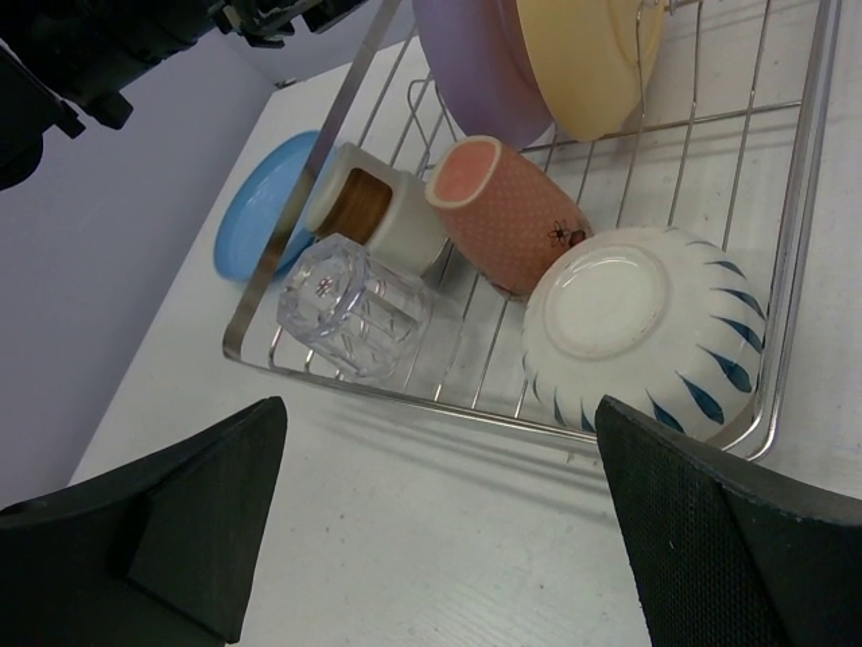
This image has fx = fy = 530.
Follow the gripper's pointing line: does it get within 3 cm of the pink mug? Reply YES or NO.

NO.

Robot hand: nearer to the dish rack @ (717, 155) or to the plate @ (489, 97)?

The plate.

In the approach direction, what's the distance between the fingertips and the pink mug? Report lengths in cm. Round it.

13 cm.

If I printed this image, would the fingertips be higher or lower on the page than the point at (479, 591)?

Higher.

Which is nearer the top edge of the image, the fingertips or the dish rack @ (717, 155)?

The dish rack @ (717, 155).

